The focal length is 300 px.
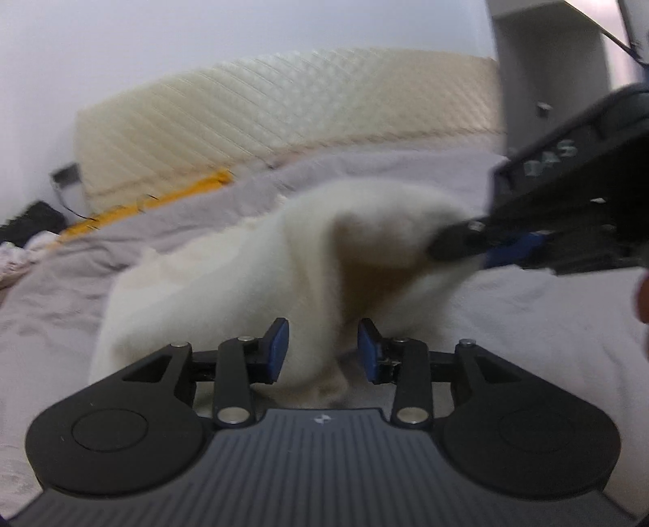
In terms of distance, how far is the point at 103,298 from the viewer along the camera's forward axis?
0.456m

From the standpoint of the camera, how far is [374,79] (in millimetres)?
998

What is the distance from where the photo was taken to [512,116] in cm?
117.9

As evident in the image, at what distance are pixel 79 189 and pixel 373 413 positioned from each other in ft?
4.507

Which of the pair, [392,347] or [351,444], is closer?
[351,444]

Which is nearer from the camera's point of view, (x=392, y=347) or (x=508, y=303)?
(x=392, y=347)

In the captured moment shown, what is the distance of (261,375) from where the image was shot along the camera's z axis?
0.093 m

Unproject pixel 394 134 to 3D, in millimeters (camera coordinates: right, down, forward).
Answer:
(258, -450, 1071)

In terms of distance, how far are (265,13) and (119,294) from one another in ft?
3.608

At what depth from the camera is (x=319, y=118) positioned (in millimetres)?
1011

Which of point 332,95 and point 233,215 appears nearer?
point 233,215

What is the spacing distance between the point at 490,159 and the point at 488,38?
0.827 m

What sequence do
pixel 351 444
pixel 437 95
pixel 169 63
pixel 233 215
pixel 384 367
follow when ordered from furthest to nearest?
pixel 437 95 > pixel 169 63 > pixel 233 215 > pixel 384 367 > pixel 351 444

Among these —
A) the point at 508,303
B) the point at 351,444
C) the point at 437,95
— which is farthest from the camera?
the point at 437,95

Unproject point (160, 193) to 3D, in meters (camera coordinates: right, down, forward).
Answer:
(-0.584, -0.215, 0.954)

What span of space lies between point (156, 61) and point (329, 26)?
0.690 meters

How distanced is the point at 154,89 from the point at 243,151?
42.3 centimetres

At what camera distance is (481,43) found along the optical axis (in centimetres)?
108.9

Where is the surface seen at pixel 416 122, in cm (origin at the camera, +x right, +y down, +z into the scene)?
(35.2, -51.2, 107.3)

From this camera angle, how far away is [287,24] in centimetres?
92.1

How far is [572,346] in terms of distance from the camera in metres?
0.233

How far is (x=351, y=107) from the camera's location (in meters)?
1.017

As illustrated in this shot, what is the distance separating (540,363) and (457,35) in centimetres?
145.6
